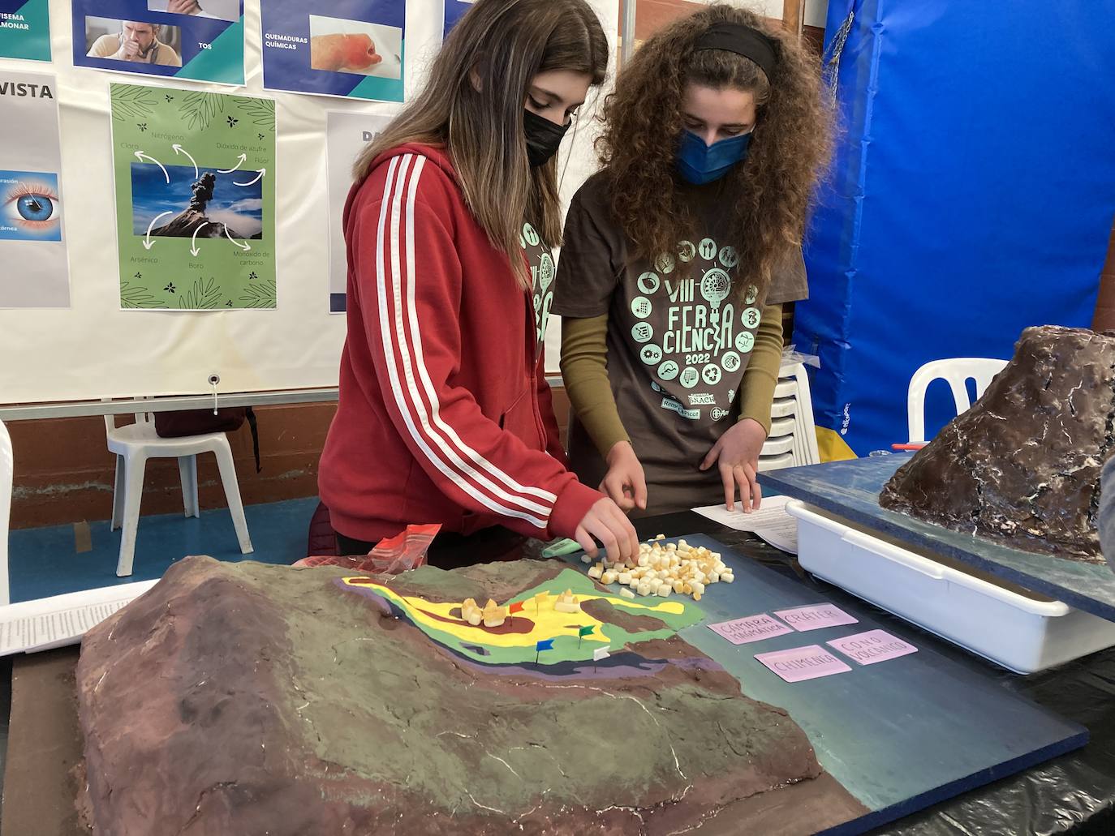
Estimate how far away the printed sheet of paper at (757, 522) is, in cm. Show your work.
Opposite edges: (695, 509), (796, 552)
Real size ~ 20.0 cm
Size in pixels = sqrt((796 - 695)**2 + (552 - 509)**2) = 110 px
Focal length ~ 790 px
Depth = focal length * real size / size in pixels = 790 * 20.0 / 110 = 143.6 cm
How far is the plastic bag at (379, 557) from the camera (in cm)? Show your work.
Opposite edges: (297, 568), (438, 525)
Real size ~ 19.7 cm
Size in pixels = sqrt((438 - 297)**2 + (568 - 525)**2) = 147 px
Depth = focal length * real size / size in pixels = 790 * 19.7 / 147 = 105.9 cm
